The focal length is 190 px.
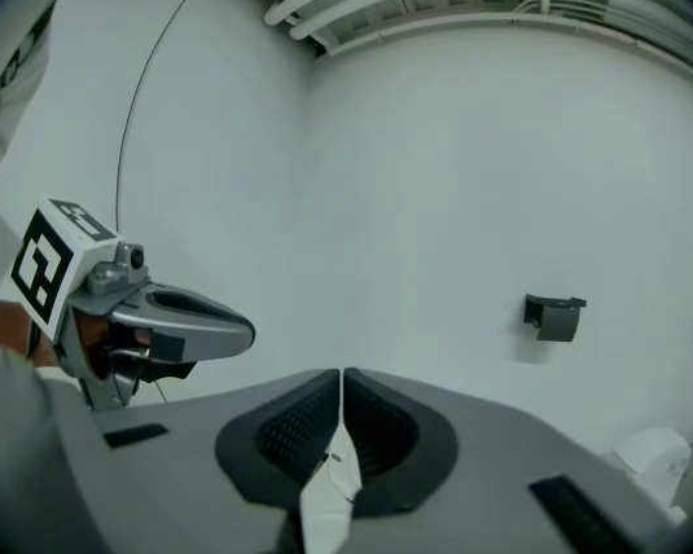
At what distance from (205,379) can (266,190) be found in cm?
84.4

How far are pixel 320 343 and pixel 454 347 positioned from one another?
1.947 feet

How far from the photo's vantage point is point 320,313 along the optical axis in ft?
3.023

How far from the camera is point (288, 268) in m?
0.981

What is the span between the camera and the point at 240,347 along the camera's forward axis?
12.0 centimetres

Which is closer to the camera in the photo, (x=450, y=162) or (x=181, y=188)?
(x=181, y=188)

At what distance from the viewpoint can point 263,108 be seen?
70.5cm

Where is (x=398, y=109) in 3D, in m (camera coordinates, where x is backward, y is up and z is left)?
(-0.714, 0.769, -0.246)

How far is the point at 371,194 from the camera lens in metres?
0.793

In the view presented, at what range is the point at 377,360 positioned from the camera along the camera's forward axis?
0.785 meters

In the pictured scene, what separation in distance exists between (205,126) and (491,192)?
1069 mm

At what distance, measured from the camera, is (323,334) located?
916 mm

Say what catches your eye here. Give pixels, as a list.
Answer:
- small dark bracket (553, 313)

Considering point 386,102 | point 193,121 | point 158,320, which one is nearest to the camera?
point 158,320

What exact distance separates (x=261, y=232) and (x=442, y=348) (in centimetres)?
88.2

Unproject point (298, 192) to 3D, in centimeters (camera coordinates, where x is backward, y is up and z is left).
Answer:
(-98.7, 46.2, 25.9)

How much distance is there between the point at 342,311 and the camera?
864 mm

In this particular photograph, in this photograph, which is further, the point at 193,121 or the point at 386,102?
the point at 386,102
